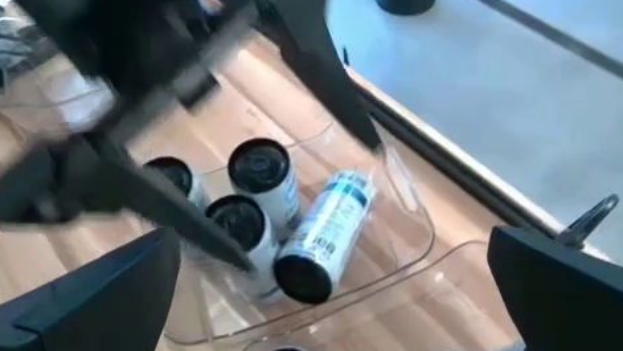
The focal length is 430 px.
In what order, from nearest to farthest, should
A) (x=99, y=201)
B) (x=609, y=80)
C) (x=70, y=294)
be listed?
(x=70, y=294), (x=99, y=201), (x=609, y=80)

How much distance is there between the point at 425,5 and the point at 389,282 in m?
1.662

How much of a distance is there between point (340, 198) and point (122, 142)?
0.284 m

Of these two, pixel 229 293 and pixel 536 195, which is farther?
pixel 536 195

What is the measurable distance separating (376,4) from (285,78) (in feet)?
4.778

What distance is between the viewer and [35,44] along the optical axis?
65.3cm

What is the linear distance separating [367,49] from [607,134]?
924 millimetres

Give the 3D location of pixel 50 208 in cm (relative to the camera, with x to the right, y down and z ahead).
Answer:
(-9.9, 1.3, 15.9)

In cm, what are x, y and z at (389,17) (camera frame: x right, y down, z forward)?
(33.6, -67.9, 184.6)

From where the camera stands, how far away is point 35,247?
1.659ft

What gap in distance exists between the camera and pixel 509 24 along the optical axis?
1796 millimetres

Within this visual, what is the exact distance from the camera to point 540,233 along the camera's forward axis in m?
0.476

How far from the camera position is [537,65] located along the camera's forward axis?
1.683m

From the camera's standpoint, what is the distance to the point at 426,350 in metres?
0.434

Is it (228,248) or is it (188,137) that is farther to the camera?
(188,137)

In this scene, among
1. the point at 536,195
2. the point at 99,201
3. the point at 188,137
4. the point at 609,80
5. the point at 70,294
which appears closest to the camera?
the point at 70,294

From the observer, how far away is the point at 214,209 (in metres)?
0.344

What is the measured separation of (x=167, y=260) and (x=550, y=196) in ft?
5.082

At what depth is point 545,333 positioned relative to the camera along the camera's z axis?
87mm

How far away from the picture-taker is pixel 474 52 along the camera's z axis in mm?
1728

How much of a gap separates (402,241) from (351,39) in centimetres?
145.9

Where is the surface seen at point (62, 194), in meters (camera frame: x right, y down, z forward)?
(-0.094, 0.007, 0.159)

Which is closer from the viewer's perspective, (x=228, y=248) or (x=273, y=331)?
(x=228, y=248)
